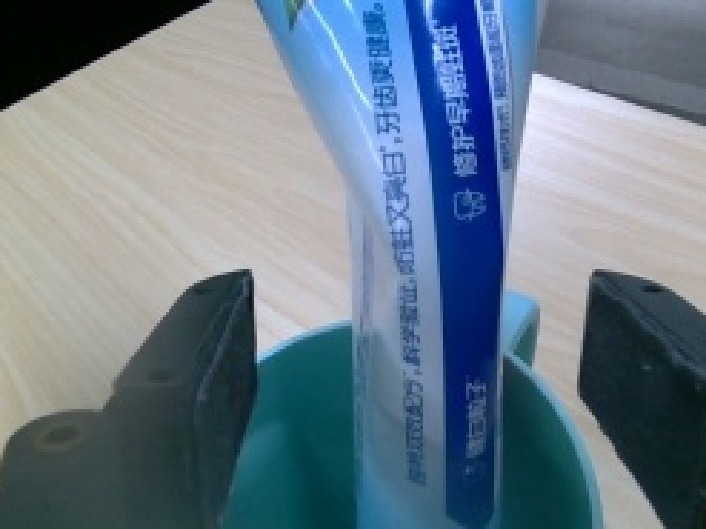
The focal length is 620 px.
Prompt: quick check: the toothpaste tube seen at [433, 221] or the spot at [521, 430] closer to cam?
a: the spot at [521, 430]
b: the toothpaste tube seen at [433, 221]
Response: b: the toothpaste tube seen at [433, 221]

Prompt: what depth is the spot at [58, 227] at
a: 233 mm
b: 98 mm
c: 151 mm
d: 359 mm
Response: d: 359 mm

Prompt: Can you estimate how far the toothpaste tube seen at [433, 221] is from the spot at [101, 384]?
a: 228 mm
b: 112 mm
Response: a: 228 mm

Prompt: How much distance separates the camera from the spot at [4, 307]?
a: 493 mm
b: 320 mm
Response: b: 320 mm

Prompt: Is the spot at [453, 493] in excess of 200 mm from the lens?
a: Yes
b: No
Response: b: No

Prompt: Camera-to-spot at [101, 384] range?
a: 274 mm
b: 125 mm
Response: a: 274 mm

Prompt: Depth check: which is nearer the camera, the spot at [558, 350] or the spot at [267, 275]?
a: the spot at [558, 350]
b: the spot at [267, 275]
Response: a: the spot at [558, 350]

Prompt: Measure the straight-line distance from the spot at [4, 307] to the spot at [521, 430].
a: 284 mm
b: 522 mm
c: 84 mm
d: 154 mm
Response: a: 284 mm

